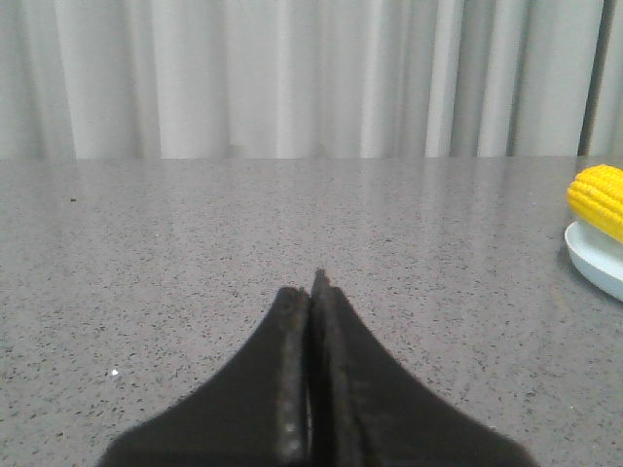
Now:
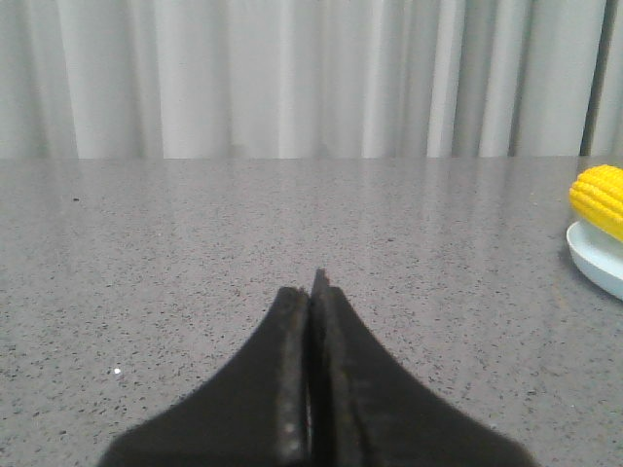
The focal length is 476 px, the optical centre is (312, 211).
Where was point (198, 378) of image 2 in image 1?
[196, 380]
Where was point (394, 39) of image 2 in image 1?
[393, 39]
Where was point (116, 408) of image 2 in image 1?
[113, 410]
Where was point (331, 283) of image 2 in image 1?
[330, 283]
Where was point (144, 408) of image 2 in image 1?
[142, 410]
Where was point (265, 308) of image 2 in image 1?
[263, 309]
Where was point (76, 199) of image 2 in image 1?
[73, 200]
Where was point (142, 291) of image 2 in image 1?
[140, 292]
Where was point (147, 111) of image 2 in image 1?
[145, 111]
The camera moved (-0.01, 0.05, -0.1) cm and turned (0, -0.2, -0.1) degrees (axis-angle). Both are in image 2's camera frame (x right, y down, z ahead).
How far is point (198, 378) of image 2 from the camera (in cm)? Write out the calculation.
Match in image 1: (196, 380)
Lens distortion: small
Without the rotation = (196, 380) rotated by (0, 0.2, 0.1) degrees = (197, 380)
Disparity in y = 380 - 378 = 2 px, too small to triangulate
Depth ≈ 25.2 cm
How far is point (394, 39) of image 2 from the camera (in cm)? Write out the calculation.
Match in image 1: (393, 39)
Lens distortion: small
Without the rotation = (393, 39) rotated by (0, 0.2, 0.1) degrees = (395, 39)
Disparity in x = 395 - 394 = 1 px, too small to triangulate
Depth ≈ 69.6 cm
